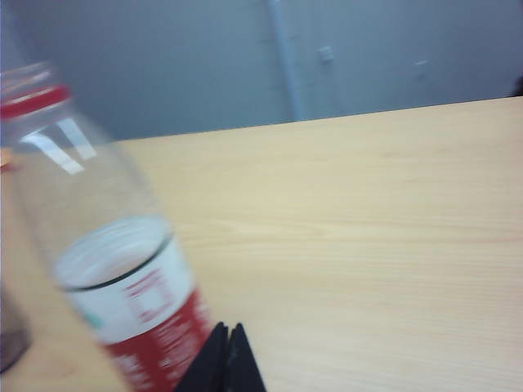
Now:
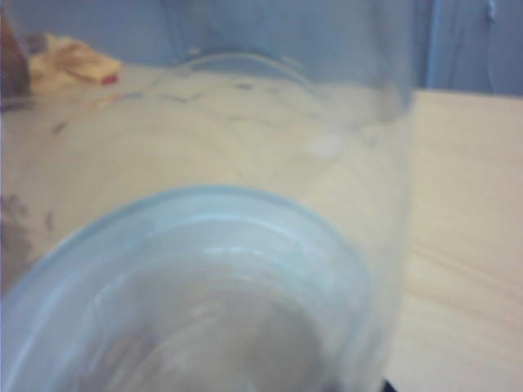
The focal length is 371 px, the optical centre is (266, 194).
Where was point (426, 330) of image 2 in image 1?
[256, 258]
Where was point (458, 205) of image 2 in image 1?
[281, 190]
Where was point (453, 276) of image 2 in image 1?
[274, 228]
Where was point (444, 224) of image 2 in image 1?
[272, 202]
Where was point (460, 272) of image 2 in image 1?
[278, 225]
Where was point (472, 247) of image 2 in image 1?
[286, 210]
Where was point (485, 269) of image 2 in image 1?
[292, 220]
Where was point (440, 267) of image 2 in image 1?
[267, 225]
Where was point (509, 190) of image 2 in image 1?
[311, 174]
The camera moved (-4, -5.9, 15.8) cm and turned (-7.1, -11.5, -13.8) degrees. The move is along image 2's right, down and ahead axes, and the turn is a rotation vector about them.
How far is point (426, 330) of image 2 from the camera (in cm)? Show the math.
Same point in image 1: (256, 258)
Lens distortion: small
With the camera's turn undone = (256, 258) rotated by (7.1, 11.5, 13.8) degrees = (321, 217)
Shift in y = 217 - 330 = -113 px
Pixels from centre = 217 - 194 = 23 px
Depth = (focal length * move down - pixels from centre * move ahead) / shift = (371 * (-5.9) - 23 * 15.8) / (-113) = (-2188.9 - 363.4) / (-113) = -2552.3 / (-113) = 22.6 cm
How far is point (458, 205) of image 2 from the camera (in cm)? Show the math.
Same point in image 1: (281, 190)
Lens distortion: small
With the camera's turn undone = (281, 190) rotated by (7.1, 11.5, 13.8) degrees = (363, 156)
Shift in x = 363 - 458 = -95 px
Pixels from centre = 363 - 266 = 97 px
Depth = (focal length * move right - pixels from centre * move ahead) / shift = (371 * (-4) - 97 * 15.8) / (-95) = (-1484 - 1532.6) / (-95) = -3016.6 / (-95) = 31.8 cm
